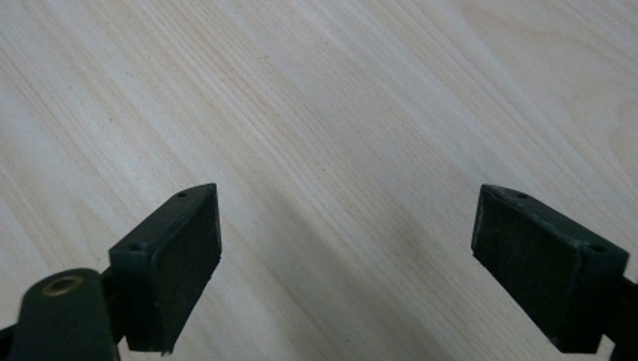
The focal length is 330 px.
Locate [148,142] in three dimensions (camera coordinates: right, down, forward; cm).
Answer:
(-7.1, -1.6, 13.5)

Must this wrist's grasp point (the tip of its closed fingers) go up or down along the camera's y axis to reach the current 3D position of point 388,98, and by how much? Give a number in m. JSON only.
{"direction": "up", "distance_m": 0.040}

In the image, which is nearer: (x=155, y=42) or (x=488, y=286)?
(x=488, y=286)

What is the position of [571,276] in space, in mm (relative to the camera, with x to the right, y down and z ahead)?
(49, 19, 63)

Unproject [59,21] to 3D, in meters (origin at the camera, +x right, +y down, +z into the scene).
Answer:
(-0.116, -0.071, 0.145)

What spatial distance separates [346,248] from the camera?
0.126 metres

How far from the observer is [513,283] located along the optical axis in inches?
3.16

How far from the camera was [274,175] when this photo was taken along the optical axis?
0.131 m

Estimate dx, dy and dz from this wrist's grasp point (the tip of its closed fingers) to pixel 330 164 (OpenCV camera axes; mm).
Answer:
(-4, -13, 19)

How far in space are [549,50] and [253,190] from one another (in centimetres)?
13.7

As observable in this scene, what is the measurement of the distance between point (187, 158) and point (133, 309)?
0.259 ft

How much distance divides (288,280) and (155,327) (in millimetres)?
63

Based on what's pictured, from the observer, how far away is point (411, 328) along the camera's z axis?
12.0 centimetres

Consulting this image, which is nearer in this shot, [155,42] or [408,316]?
[408,316]

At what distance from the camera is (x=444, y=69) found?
5.38 inches

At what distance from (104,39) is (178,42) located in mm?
33

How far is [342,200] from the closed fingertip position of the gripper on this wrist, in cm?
1.7

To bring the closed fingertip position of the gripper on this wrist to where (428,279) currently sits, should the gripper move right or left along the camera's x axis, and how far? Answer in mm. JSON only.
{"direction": "right", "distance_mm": 33}

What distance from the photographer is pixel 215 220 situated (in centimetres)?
9.3

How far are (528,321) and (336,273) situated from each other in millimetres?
73

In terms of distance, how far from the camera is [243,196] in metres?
0.130

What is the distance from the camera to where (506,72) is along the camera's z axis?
0.136 meters

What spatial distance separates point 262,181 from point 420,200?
63mm

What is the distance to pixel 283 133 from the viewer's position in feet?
0.440
